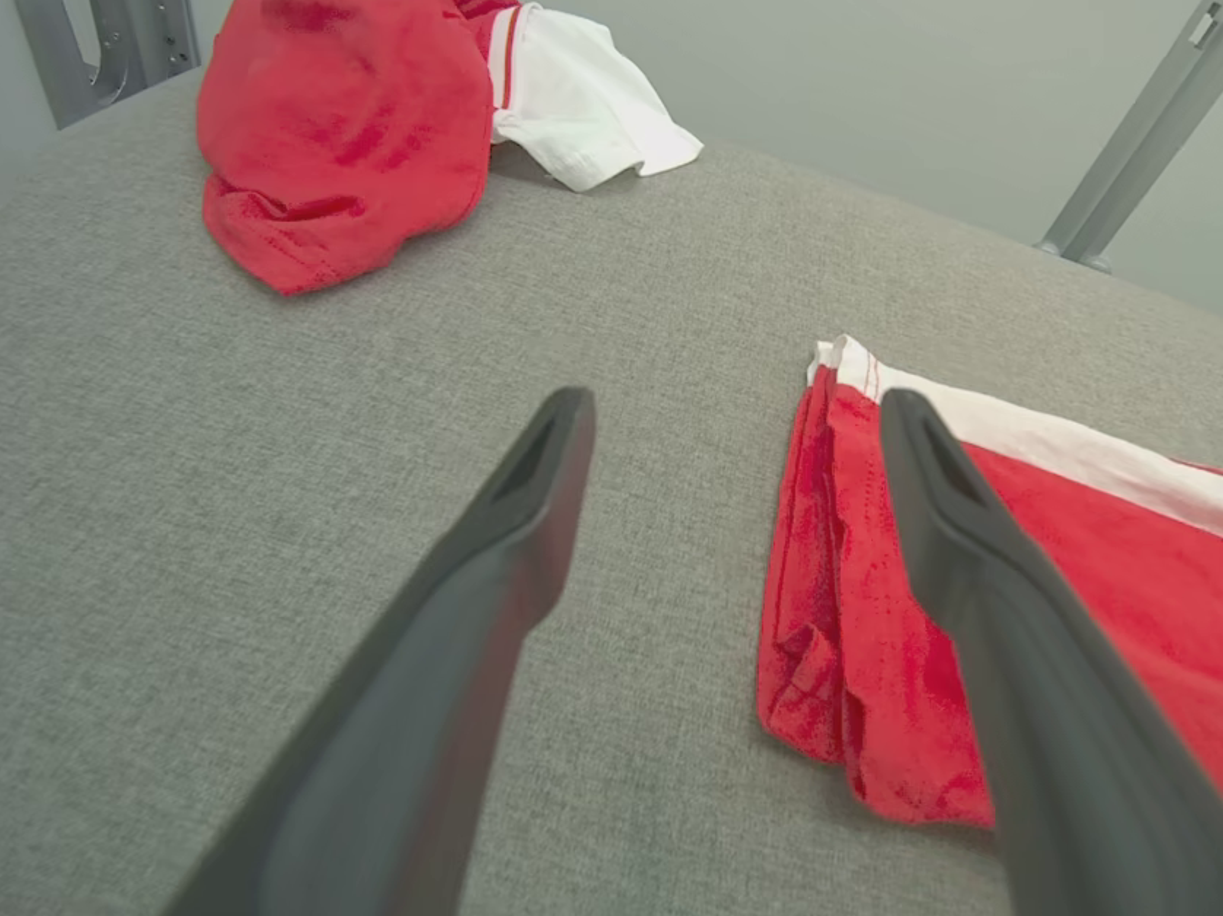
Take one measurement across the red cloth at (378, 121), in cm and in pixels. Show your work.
True span ≈ 12.0 cm
Edge pixels: (202, 89), (489, 142)
Span in the image = sqrt((489 - 202)^2 + (142 - 89)^2) = 292 px
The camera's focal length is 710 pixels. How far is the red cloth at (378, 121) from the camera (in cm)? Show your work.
Depth = focal length * true span / span in the image = 710 * 12.0 / 292 = 29.2 cm
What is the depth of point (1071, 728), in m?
0.06
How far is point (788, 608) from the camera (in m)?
0.20
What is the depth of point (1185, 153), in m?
0.66
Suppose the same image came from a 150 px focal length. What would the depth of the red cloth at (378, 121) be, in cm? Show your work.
Depth = focal length * true span / span in the image = 150 * 12.0 / 292 = 6.2 cm
